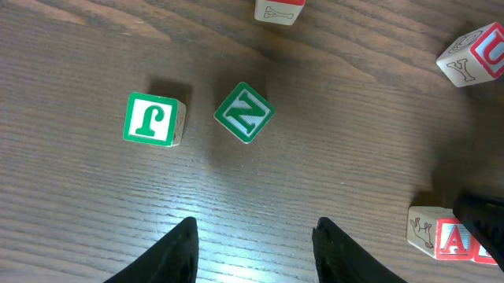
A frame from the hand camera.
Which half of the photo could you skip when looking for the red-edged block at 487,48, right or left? left
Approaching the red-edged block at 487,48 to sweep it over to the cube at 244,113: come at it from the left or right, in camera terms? right
